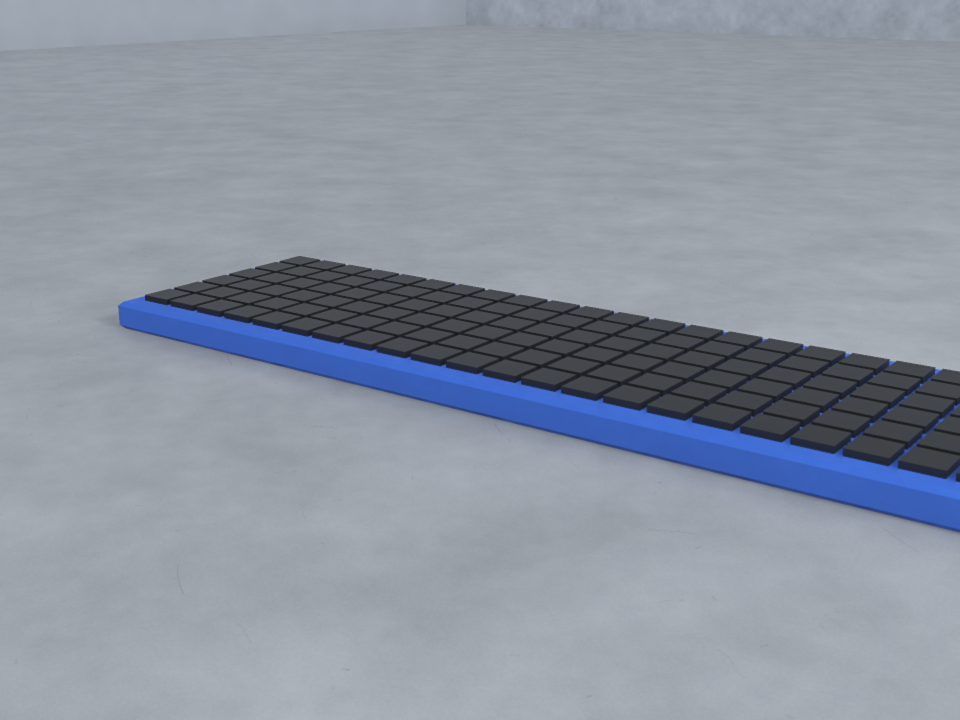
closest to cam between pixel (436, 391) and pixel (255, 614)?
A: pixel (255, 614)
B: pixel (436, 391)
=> A
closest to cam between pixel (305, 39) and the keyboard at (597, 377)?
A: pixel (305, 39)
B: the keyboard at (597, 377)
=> B
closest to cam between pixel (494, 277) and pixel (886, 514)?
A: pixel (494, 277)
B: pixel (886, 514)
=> B
